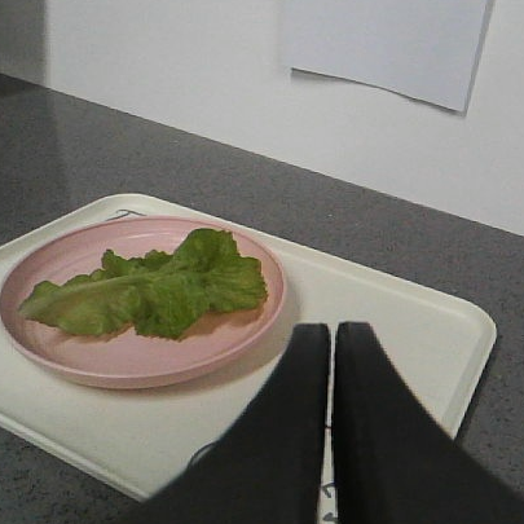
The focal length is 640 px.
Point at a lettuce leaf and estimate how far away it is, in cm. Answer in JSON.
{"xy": [161, 291], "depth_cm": 45.7}
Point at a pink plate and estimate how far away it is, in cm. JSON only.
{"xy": [123, 360], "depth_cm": 41.7}
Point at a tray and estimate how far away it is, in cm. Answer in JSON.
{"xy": [132, 437], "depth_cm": 36.8}
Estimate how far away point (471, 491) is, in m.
0.07
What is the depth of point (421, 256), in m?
0.59
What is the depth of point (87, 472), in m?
0.35
